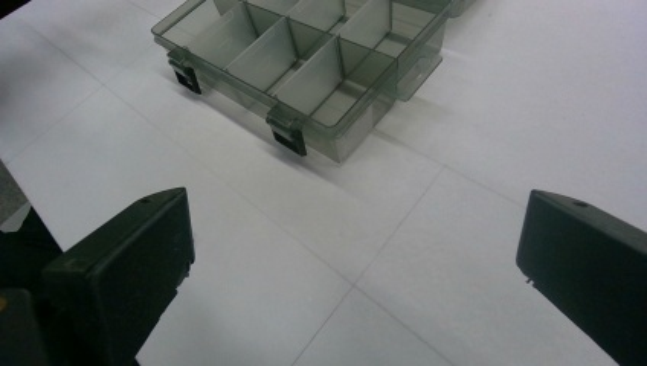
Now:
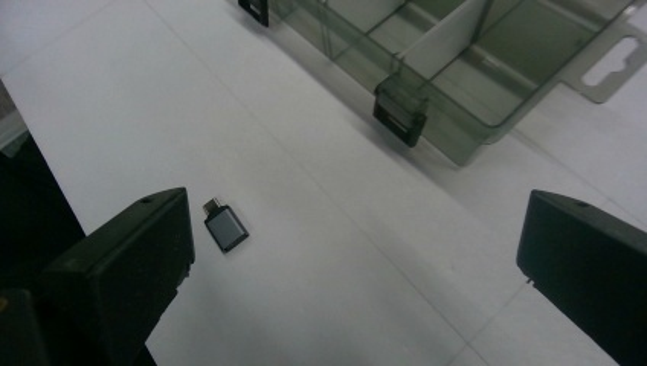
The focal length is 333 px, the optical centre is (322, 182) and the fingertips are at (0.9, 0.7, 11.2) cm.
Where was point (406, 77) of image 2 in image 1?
[281, 108]
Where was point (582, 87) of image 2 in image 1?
[397, 91]
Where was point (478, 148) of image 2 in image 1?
[336, 145]
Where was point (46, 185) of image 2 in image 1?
[44, 247]
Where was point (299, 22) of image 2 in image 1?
[223, 87]
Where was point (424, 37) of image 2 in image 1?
[291, 78]
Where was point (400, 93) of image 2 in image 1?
[281, 119]
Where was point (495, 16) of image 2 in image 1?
[354, 57]
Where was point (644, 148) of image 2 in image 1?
[465, 127]
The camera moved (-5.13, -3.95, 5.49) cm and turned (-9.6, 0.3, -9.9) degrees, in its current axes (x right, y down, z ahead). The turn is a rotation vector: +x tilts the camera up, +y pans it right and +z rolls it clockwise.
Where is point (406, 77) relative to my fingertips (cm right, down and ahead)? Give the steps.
In image 1: (281, 108)
Lens distortion: small
With the camera's turn undone = (281, 108) rotated by (9.6, -0.3, 9.9) degrees = (296, 40)
Shift in x = 296 − 406 = -110 px
Pixels from centre = 296 − 322 = -26 px
Depth = (focal length × move right − pixels from centre × move ahead) ÷ shift = (333 × (-5.13) − (-26) × 5.49) ÷ (-110) = (-1708.29 − (-142.74)) ÷ (-110) = -1565.55 ÷ (-110) = 14.2 cm
Right of the camera = (x − centre x) × depth ÷ focal length = (406 − 322) × 14.2 ÷ 333 = 3.6 cm
Down from the camera = (y − centre y) × depth ÷ focal length = (77 − 182) × 14.2 ÷ 333 = -4.5 cm
From the fingertips = (right, down, depth) − fingertips = (3.6, -4.5, 14.2) − (0.9, 0.7, 11.2) = (2.7, -5.2, 3.0) cm
Between the fingers? no
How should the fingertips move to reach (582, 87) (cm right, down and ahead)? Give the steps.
In image 1: (397, 91)
Lens distortion: small
With the camera's turn undone = (397, 91) rotated by (9.6, -0.3, 9.9) degrees = (420, 43)
Shift in x = 420 − 582 = -162 px
Pixels from centre = 420 − 322 = 98 px
Depth = (focal length × move right − pixels from centre × move ahead) ÷ shift = (333 × (-5.13) − 98 × 5.49) ÷ (-162) = (-1708.29 − 538.02) ÷ (-162) = -2246.31 ÷ (-162) = 13.9 cm
Right of the camera ≈ 11.0 cm
Down from the camera ≈ -4.0 cm
From the fingertips = (right, down, depth) − fingertips = (11.0, -4.0, 13.9) − (0.9, 0.7, 11.2) = (10.1, -4.7, 2.7) cm
Between the fingers? no
